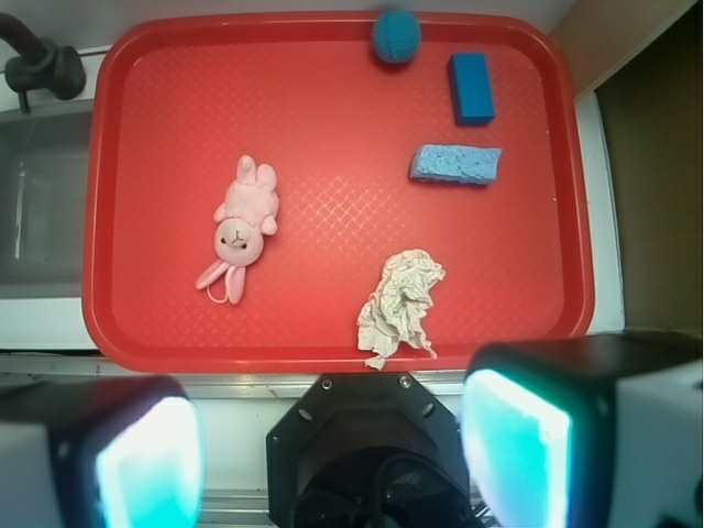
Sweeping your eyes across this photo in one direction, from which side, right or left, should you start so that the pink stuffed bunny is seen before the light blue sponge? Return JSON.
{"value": "left"}
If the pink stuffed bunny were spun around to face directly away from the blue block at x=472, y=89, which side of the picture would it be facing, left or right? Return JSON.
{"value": "left"}
